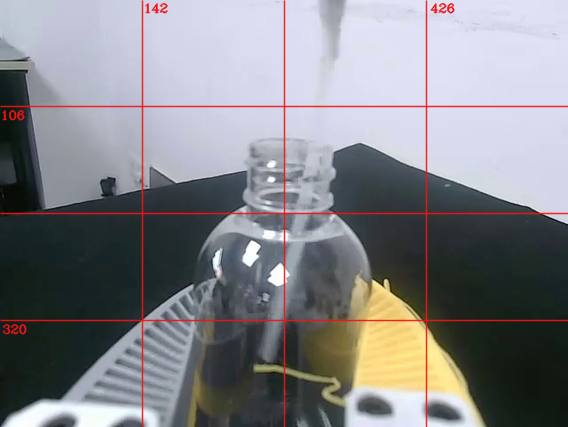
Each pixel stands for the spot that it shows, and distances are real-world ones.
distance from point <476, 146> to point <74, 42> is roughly 156.9 centimetres
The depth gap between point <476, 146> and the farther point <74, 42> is 94.2 centimetres.
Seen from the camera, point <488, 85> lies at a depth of 63.1 centimetres.
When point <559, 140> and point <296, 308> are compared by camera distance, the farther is point <559, 140>.
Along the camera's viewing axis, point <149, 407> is 8.0 centimetres out.
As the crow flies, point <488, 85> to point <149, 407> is 69.7 centimetres.
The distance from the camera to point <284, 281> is 9.0 centimetres.
